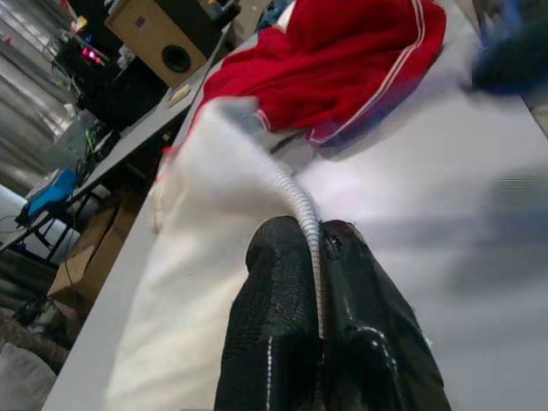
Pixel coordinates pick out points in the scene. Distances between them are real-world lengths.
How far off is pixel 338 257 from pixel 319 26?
0.45m

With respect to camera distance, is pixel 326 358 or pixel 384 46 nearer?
pixel 326 358

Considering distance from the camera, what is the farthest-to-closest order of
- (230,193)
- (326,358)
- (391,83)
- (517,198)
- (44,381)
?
(44,381), (391,83), (517,198), (230,193), (326,358)

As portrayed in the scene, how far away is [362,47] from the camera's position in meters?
0.44

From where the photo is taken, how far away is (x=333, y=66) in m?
0.46

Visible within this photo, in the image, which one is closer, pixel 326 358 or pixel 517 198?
pixel 326 358

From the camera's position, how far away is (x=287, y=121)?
0.51 metres

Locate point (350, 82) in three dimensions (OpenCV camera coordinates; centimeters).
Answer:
(9.8, -15.7, 45.2)

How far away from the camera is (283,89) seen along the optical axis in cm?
48.7

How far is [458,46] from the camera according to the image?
16.00 inches

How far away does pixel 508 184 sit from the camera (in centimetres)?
26.7

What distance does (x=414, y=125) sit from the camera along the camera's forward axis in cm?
37.5

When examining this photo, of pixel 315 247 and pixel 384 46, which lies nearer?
pixel 315 247

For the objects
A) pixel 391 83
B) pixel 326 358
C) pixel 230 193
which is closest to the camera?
pixel 326 358

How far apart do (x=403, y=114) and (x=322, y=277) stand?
37.5cm

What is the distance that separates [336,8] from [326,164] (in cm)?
19.2

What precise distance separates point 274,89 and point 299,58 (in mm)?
54

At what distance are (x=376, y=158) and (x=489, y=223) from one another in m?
0.15

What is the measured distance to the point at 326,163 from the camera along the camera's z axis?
435 millimetres

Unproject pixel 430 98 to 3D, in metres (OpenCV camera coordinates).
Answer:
(0.171, -0.117, 0.385)

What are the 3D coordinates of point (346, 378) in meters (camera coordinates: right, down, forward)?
(0.012, 0.029, 0.059)

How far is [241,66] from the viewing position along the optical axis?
600 millimetres

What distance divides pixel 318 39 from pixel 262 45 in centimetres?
14.8
